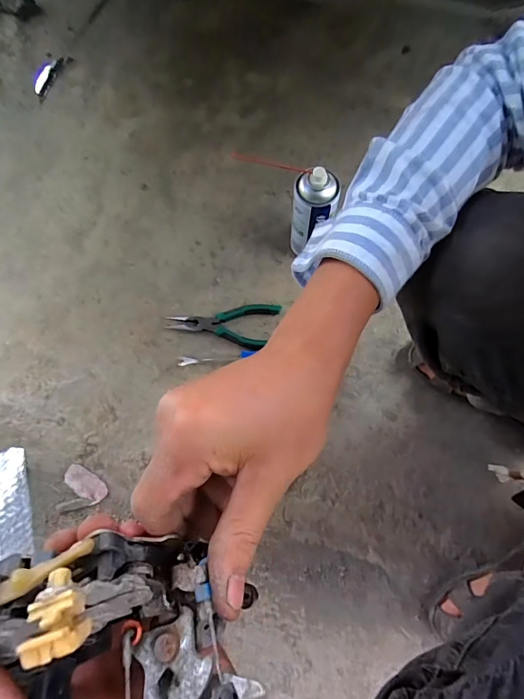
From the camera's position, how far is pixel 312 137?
2.538 ft

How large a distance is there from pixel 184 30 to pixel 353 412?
2.699ft

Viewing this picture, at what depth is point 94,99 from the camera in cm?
80.9

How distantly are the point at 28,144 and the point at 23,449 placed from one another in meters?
0.58

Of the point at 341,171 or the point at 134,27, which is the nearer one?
the point at 341,171

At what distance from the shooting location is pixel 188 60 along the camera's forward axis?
2.753 feet

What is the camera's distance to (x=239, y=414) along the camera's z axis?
181mm

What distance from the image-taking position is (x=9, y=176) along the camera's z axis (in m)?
0.76

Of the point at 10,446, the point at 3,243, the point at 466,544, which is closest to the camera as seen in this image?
the point at 466,544

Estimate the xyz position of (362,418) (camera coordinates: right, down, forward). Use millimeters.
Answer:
(159, 109, 632)

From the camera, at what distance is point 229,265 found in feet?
2.35

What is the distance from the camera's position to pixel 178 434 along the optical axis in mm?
175

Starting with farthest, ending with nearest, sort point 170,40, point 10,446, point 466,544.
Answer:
1. point 170,40
2. point 10,446
3. point 466,544

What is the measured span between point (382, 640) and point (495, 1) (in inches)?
33.44

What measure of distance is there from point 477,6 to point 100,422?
0.77m

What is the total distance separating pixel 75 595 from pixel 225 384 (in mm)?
101

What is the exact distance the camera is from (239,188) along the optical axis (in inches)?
29.17

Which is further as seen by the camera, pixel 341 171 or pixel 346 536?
pixel 341 171

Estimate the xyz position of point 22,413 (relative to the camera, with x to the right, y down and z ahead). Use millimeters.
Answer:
(-392, 105, 650)

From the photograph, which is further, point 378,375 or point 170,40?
point 170,40

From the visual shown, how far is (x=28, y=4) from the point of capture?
837mm

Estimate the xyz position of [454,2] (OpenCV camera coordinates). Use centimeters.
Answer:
(23.3, -41.9, 48.1)
